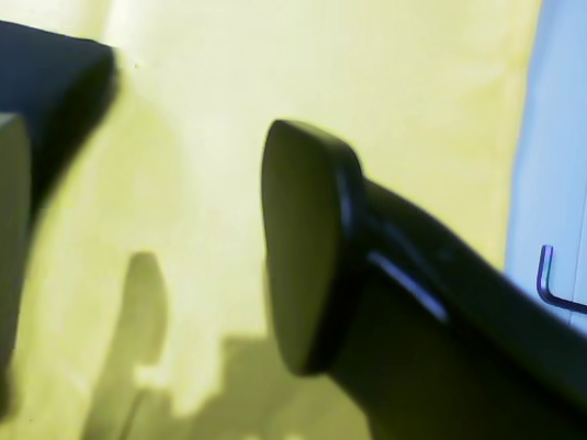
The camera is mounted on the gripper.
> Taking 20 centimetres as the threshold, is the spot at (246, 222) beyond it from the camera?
Yes
